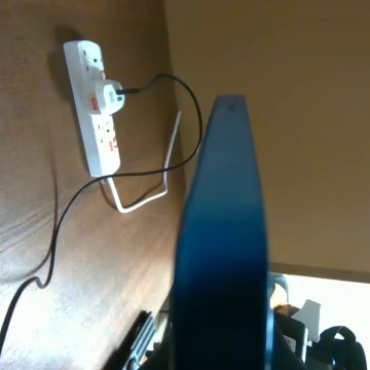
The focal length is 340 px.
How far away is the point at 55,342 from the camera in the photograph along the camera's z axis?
0.50 metres

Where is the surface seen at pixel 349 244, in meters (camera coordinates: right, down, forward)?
(0.457, 0.167, 0.870)

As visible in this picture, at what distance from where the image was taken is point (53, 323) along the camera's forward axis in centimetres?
49.8

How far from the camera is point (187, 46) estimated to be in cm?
84.3

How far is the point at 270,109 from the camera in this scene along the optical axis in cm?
81.7

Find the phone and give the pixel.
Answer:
[221,247]

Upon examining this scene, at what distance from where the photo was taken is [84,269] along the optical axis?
55.9cm

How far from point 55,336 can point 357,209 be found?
728mm

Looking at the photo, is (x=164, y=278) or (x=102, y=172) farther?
(x=164, y=278)

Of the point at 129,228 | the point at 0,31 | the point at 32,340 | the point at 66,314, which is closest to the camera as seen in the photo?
the point at 0,31

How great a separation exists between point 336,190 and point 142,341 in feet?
2.83

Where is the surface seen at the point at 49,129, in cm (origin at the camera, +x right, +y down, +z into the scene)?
(-18.1, -7.5, 48.5)

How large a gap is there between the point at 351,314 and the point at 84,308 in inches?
113.08

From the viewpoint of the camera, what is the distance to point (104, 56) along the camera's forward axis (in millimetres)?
600

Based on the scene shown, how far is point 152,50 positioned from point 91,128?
32.9 cm

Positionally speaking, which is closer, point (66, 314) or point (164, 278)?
point (66, 314)

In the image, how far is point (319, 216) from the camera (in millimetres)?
871

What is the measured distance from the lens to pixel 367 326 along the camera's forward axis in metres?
2.72
